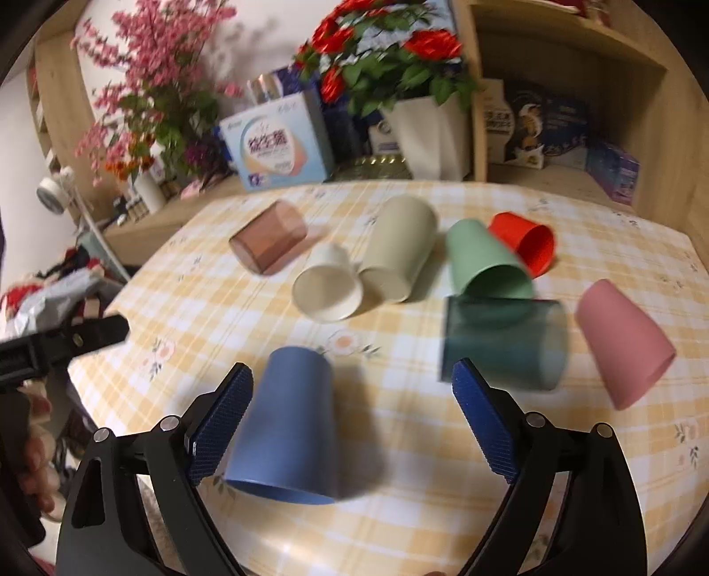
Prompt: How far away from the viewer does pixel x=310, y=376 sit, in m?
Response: Estimated at 0.179 metres.

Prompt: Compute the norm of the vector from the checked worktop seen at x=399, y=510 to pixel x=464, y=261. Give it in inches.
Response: roughly 8.0 inches

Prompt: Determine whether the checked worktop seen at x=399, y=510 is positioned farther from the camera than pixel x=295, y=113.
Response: no

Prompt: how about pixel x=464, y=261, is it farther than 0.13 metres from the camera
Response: yes

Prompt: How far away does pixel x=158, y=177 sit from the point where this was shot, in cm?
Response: Maybe 106.3 centimetres.

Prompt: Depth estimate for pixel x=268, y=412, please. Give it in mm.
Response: Estimated at 150 millimetres.

